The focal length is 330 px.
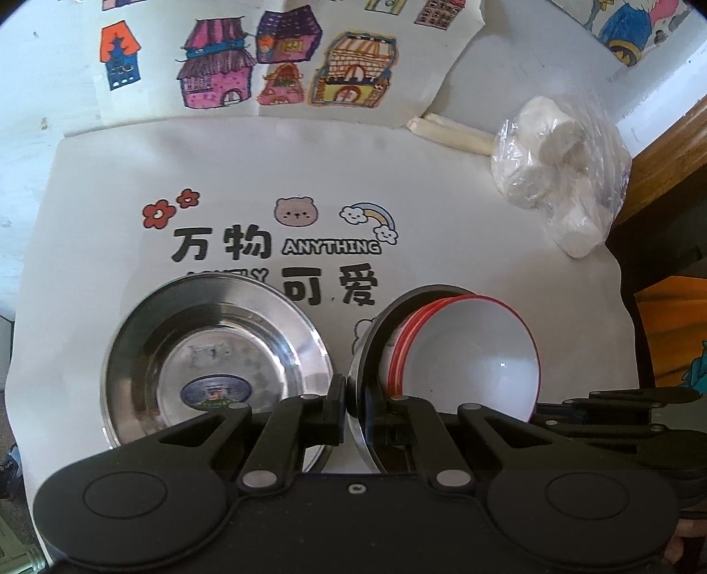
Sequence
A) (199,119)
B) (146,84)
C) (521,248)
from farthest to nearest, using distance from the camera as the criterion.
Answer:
(521,248) → (199,119) → (146,84)

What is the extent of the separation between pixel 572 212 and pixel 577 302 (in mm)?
116

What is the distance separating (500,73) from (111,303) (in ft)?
1.513

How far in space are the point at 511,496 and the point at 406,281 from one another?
252 mm

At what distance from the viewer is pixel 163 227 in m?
0.243

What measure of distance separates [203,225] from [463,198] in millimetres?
278

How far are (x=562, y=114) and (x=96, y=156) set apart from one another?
1.629 ft

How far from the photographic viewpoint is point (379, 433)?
3.94 inches

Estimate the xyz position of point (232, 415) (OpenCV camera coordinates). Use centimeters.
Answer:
(-3.6, 3.2, 8.6)

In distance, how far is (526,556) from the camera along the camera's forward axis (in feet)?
0.118

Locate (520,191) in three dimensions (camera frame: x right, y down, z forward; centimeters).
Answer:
(20.0, -13.8, 35.4)

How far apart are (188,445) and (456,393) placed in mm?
133

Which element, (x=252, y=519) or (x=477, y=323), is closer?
(x=252, y=519)

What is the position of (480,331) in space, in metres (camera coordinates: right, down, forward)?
(0.065, 0.015, 0.165)

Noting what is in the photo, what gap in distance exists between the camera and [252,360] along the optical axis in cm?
22.4

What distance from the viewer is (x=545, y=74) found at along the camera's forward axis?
0.937 feet

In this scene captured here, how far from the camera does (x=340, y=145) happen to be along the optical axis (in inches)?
12.88

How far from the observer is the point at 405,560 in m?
0.039

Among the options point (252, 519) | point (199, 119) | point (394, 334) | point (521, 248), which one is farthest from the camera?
point (521, 248)

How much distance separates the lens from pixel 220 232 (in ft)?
0.844

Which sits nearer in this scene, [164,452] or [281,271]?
[164,452]

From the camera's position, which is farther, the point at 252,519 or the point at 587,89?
the point at 587,89

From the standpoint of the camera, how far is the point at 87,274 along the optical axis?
0.208 m
